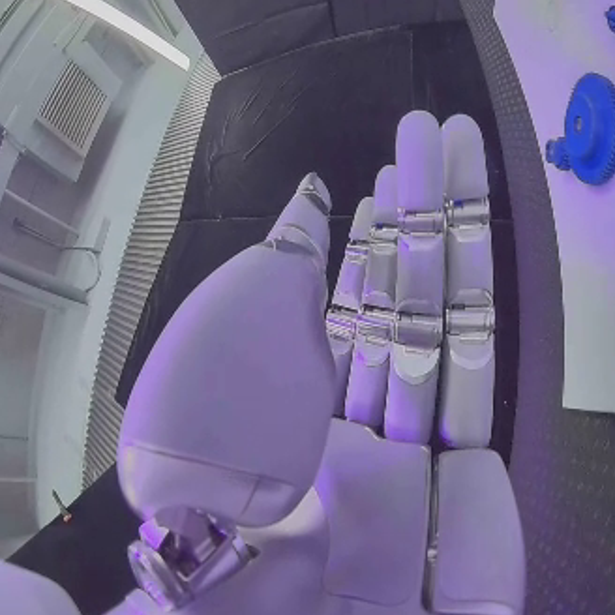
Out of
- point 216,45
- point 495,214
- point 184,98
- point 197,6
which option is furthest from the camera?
point 184,98

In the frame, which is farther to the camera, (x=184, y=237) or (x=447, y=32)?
(x=184, y=237)

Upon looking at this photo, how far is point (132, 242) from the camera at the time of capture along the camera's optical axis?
125.0 cm

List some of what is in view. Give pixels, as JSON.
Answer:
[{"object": "gear", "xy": [593, 126]}]

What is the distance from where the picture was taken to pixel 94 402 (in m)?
1.201

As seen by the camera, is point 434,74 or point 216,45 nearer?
point 434,74

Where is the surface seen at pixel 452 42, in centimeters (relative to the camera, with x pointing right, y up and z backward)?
(56.1, 77.0, -66.0)

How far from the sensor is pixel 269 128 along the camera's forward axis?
93.9 cm

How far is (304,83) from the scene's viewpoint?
0.901 m

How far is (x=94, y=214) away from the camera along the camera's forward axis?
58.80 inches

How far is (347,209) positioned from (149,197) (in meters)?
1.178

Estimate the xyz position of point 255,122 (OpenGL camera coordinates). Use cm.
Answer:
(-22.1, 63.4, -97.7)

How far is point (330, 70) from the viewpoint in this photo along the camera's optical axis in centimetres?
85.6

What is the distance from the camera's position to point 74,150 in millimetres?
1340

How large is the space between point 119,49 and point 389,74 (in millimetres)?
2449

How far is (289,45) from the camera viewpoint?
93.2 cm

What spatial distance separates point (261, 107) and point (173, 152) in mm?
611

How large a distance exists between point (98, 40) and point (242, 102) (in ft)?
6.010
